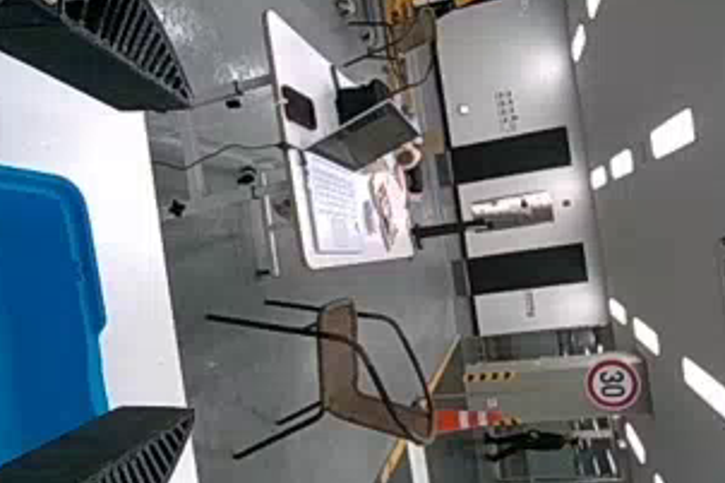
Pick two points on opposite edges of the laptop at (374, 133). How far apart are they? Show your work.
Physical size ≈ 21.4 cm
Edge pixels: (331, 157), (405, 116)
Apparent size = √((405 − 331)² + (157 − 116)²) = 85 px
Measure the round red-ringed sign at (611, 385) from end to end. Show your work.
Physical size ≈ 44.1 cm
Edge pixels: (586, 385), (639, 385)
Apparent size = 639 − 586 = 53 px
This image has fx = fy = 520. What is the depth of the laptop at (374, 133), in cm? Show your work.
Depth = focal length × physical size ÷ apparent size = 520 × 21.4 ÷ 85 = 130.9 cm
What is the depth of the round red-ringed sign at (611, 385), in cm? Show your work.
Depth = focal length × physical size ÷ apparent size = 520 × 44.1 ÷ 53 = 432.7 cm
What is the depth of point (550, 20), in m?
8.219
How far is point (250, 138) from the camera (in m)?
2.547
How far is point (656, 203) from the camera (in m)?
5.730
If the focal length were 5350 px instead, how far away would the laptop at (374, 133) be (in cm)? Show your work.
Depth = focal length × physical size ÷ apparent size = 5350 × 21.4 ÷ 85 = 1346.9 cm
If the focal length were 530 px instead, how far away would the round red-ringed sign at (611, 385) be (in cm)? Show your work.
Depth = focal length × physical size ÷ apparent size = 530 × 44.1 ÷ 53 = 441.0 cm
